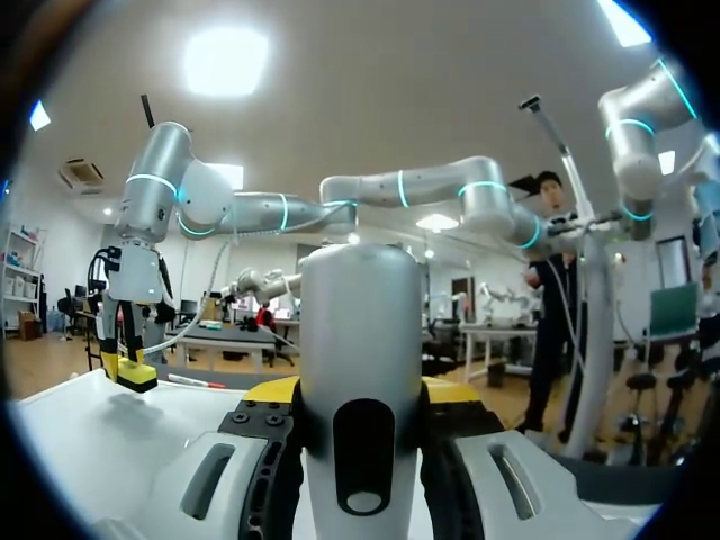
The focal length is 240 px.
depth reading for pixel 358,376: 7 cm
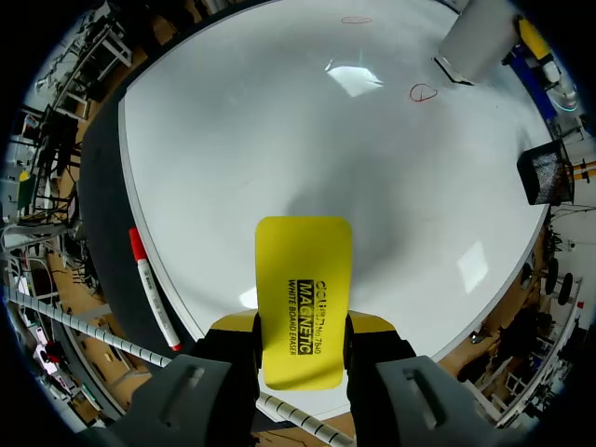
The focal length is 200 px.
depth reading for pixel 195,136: 16 cm
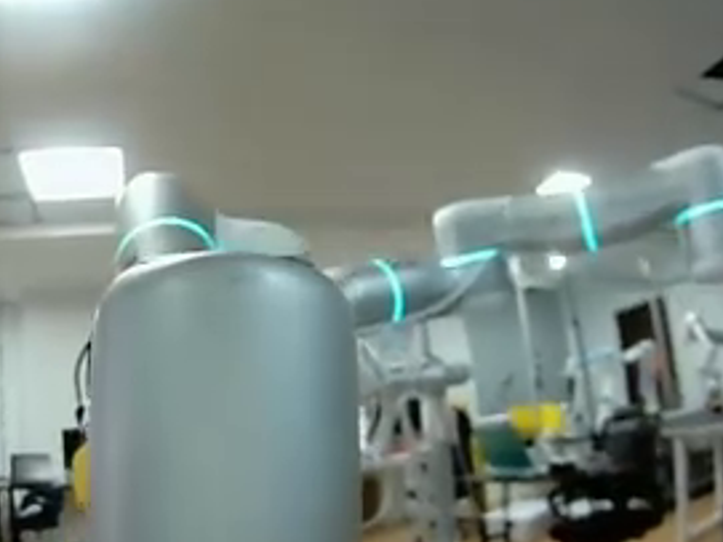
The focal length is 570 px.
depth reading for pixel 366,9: 225 cm
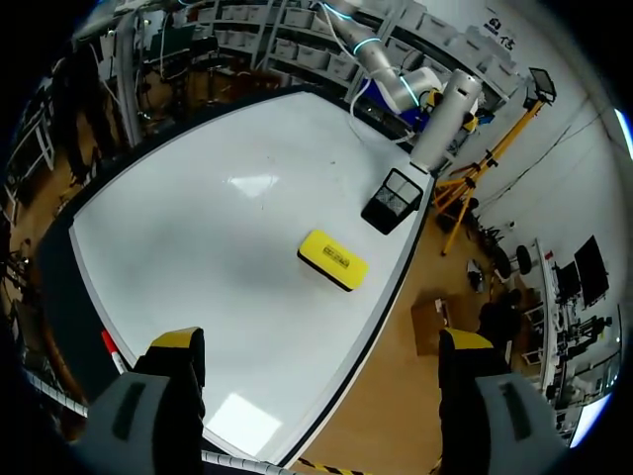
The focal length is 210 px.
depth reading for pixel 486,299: 160 cm
